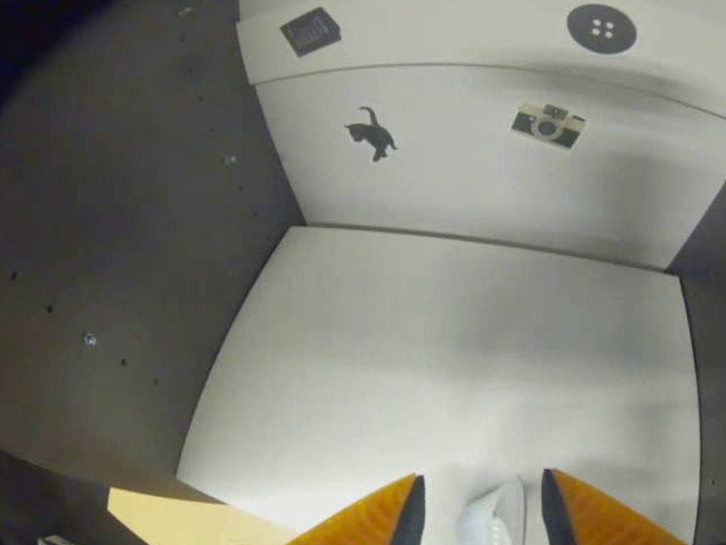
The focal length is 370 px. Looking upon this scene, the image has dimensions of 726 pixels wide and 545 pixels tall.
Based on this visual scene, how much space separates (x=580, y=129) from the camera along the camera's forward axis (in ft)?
0.636

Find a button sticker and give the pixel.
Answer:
(603, 30)

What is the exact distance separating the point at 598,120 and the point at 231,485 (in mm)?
350

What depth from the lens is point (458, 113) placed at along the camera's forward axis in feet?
0.732

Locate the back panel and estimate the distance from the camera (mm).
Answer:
[481,197], 270 mm

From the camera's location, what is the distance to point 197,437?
224mm

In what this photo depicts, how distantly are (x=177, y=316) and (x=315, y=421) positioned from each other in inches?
4.75

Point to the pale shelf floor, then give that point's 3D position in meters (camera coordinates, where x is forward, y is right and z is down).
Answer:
(446, 356), at (0.224, 0.051, 0.060)

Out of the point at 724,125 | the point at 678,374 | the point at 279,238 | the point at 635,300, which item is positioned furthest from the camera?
the point at 279,238

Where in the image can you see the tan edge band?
(204,535)

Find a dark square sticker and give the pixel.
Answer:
(309, 30)

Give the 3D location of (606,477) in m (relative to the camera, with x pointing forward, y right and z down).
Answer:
(0.145, 0.130, 0.131)

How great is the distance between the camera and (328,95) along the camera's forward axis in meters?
0.245

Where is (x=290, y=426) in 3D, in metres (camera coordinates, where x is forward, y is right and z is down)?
(0.216, -0.052, 0.106)

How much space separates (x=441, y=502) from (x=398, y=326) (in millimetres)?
131

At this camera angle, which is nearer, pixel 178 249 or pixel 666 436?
pixel 666 436

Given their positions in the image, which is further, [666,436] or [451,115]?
[451,115]

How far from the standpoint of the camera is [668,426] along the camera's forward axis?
0.151 meters

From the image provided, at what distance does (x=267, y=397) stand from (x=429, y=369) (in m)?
0.111

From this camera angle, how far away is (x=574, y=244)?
0.265 metres

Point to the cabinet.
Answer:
(113, 289)

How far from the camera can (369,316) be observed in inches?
10.18

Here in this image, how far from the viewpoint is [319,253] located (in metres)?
0.314
